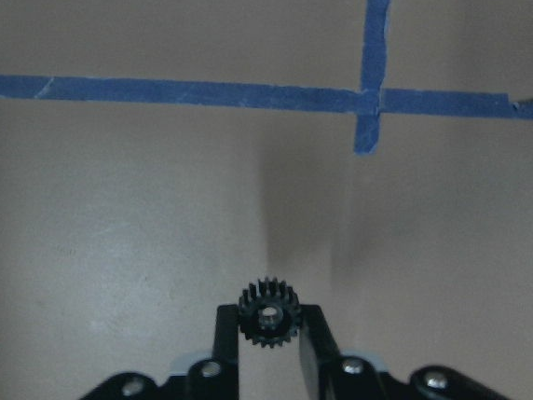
The Euclidean distance from the gripper fingertips to the gear is 1.4 cm.
